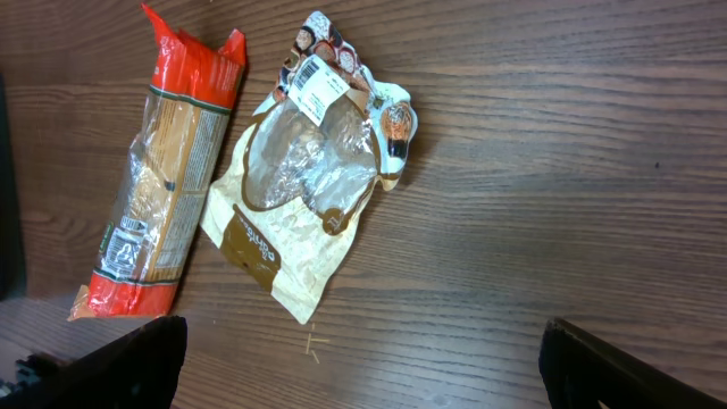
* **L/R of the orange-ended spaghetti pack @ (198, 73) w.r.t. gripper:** left
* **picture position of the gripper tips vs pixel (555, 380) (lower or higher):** higher
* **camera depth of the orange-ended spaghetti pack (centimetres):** 30.0
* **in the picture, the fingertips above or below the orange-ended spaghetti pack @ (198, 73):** below
